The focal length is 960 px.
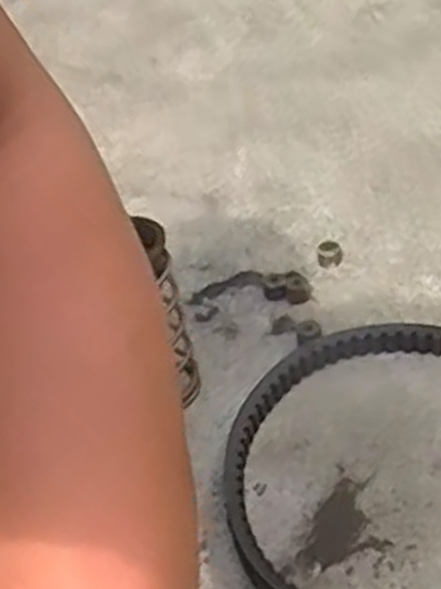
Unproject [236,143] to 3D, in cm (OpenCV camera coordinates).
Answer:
(1.5, -13.6, 88.6)

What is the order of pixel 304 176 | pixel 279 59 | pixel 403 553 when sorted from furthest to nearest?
pixel 279 59 > pixel 304 176 > pixel 403 553

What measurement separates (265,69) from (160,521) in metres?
0.775

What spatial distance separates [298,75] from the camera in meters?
0.966

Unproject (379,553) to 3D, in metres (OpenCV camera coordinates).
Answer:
(0.084, 0.138, 0.500)

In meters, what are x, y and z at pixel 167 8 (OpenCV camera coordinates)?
(-0.059, -0.331, 1.152)

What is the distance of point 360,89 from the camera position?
92.9cm

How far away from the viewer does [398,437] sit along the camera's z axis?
1.854 feet

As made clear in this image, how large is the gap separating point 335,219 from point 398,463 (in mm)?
267

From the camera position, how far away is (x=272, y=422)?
0.595 metres

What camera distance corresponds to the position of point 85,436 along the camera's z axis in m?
0.267

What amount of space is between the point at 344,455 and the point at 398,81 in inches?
19.14

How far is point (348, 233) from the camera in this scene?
2.446 feet

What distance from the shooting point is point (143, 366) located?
28.1 cm

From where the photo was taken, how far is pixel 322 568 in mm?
499

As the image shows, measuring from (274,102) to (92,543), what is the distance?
28.45 inches

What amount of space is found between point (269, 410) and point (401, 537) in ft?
0.447

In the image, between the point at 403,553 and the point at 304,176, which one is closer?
the point at 403,553

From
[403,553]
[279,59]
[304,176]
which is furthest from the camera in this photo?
[279,59]

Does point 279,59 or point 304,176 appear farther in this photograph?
point 279,59

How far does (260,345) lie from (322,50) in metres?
0.465

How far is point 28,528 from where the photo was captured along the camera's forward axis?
262 mm
